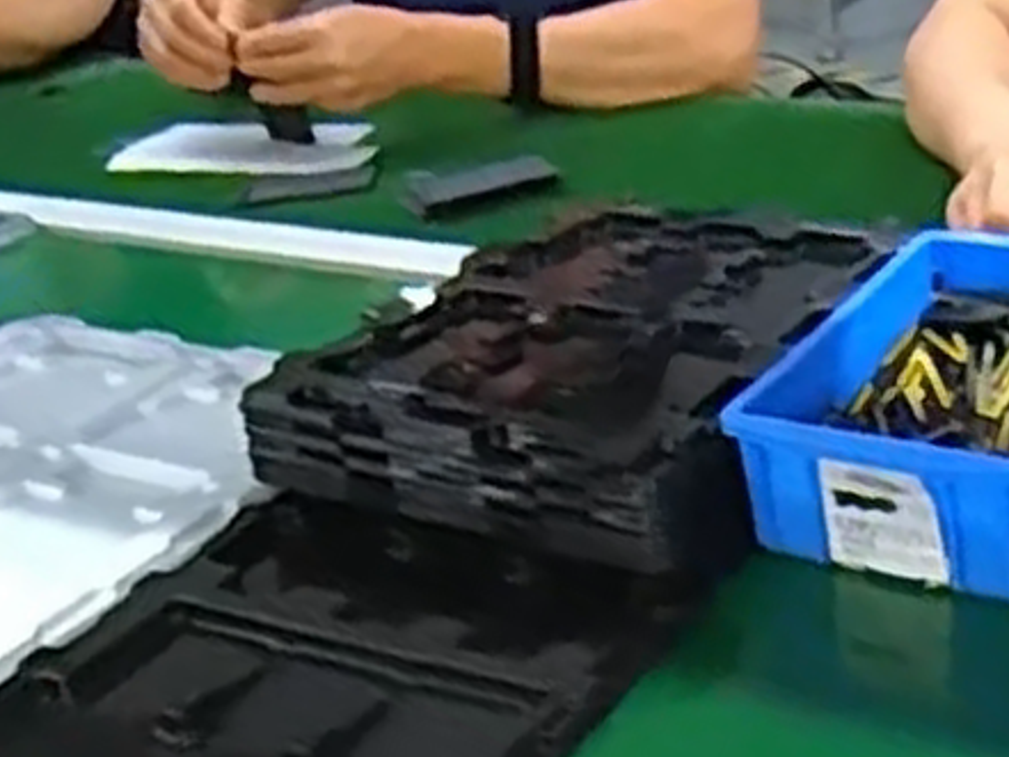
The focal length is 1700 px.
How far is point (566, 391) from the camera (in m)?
0.79
